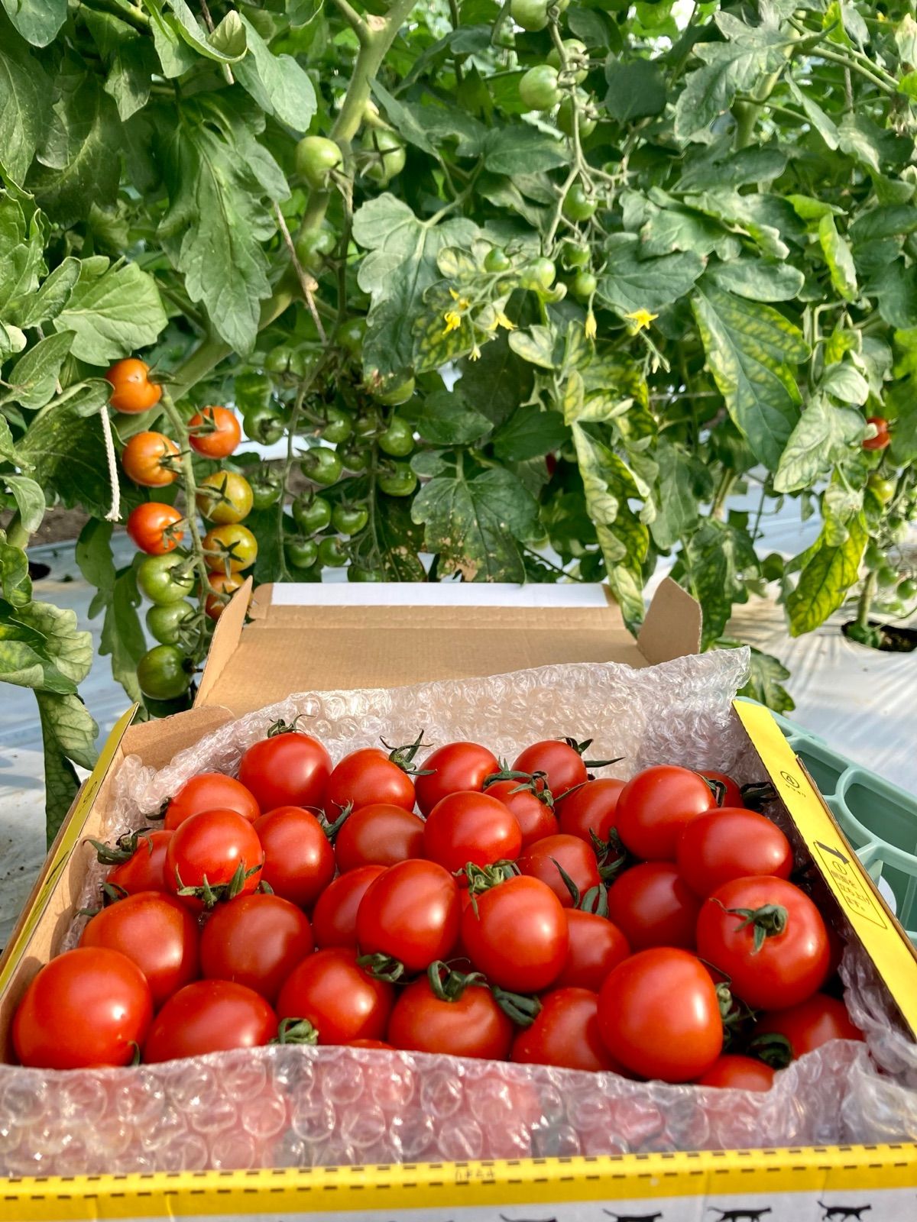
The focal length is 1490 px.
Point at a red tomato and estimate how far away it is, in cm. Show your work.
Pixel: (83, 1012)
Edges: (15, 1049), (146, 977)
Span in pixels = √((146 − 15)² + (1049 − 977)²) = 149 px
Actual span ≈ 4.4 cm
Distance from the camera = focal length × actual span / span in pixels = 1490 × 4.4 / 149 = 44.0 cm
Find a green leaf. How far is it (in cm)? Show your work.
Pixel: (753, 366)
Edges: (712, 285), (776, 468)
Span in pixels = √((776 − 712)² + (468 − 285)²) = 194 px
Actual span ≈ 10.5 cm
Distance from the camera = focal length × actual span / span in pixels = 1490 × 10.5 / 194 = 80.6 cm
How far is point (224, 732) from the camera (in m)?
0.617
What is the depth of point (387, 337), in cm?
75.5
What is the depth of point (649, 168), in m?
0.868
